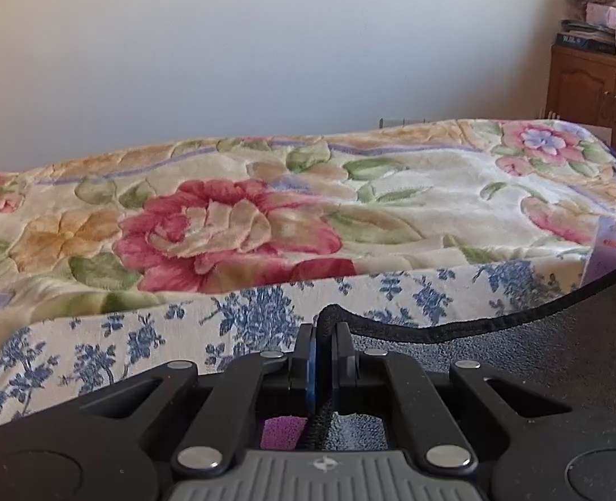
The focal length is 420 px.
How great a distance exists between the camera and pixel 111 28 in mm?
1196

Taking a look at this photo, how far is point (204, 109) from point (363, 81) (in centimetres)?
58.0

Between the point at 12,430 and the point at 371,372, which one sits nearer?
the point at 12,430

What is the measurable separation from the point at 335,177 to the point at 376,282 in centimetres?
29.6

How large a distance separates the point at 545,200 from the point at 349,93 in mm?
1042

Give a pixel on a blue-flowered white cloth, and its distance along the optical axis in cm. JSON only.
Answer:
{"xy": [126, 347], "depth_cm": 29.2}

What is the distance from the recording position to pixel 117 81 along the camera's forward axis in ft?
4.241

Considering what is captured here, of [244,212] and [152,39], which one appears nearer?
[244,212]

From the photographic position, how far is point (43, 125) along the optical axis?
131.0cm

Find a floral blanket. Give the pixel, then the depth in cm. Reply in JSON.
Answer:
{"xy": [237, 217], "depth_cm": 51.7}

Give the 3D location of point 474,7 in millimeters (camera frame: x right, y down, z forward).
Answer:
(632, -928, 1324)

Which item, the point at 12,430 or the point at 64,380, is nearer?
the point at 12,430

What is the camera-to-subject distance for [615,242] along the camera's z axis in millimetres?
292

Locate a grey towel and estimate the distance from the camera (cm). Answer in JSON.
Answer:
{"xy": [577, 364], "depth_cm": 18.9}

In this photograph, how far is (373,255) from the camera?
435mm

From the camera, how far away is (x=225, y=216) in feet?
1.712

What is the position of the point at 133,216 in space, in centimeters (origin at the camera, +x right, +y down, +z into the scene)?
(-23.2, -4.4, 52.4)

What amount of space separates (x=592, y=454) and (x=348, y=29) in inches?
59.53

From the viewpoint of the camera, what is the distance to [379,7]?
129.8cm

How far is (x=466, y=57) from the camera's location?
4.666 ft
